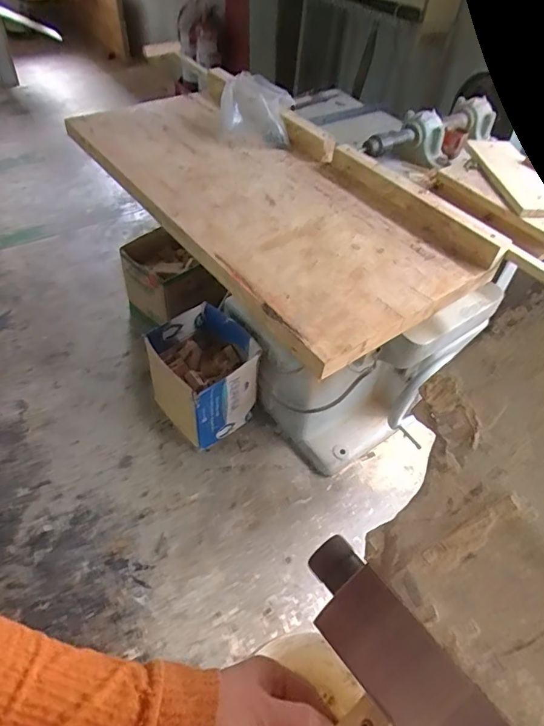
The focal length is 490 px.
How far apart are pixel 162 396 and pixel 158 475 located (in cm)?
25.6

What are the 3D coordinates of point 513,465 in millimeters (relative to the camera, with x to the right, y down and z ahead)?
(165, 70, 332)

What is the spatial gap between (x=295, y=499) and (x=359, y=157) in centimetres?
94.4

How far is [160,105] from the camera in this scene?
130.1cm

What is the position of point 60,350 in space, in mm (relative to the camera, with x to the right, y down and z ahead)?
(-749, -44, 1719)

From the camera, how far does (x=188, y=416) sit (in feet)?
5.181

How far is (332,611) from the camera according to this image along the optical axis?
371 millimetres

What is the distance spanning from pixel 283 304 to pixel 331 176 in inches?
18.62

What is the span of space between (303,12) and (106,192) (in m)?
1.251

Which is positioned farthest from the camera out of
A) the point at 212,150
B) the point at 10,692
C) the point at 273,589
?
the point at 273,589

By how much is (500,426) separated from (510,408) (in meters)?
0.018

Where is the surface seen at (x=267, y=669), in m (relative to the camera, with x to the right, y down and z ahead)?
(-0.004, 0.237, 0.376)

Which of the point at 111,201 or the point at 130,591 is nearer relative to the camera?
the point at 130,591

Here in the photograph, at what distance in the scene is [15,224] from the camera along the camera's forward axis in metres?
2.177

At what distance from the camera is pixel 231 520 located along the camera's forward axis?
139.4 centimetres

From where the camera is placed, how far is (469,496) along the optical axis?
12.87 inches

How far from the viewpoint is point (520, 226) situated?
105.0 cm

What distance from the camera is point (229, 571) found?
129.6 cm

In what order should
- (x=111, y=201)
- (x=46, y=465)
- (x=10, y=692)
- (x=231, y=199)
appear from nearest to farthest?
(x=10, y=692) → (x=231, y=199) → (x=46, y=465) → (x=111, y=201)

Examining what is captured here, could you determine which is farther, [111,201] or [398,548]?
[111,201]

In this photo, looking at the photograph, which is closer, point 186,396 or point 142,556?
point 142,556

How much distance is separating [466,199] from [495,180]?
0.079 m

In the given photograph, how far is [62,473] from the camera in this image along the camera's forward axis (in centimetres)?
142.8
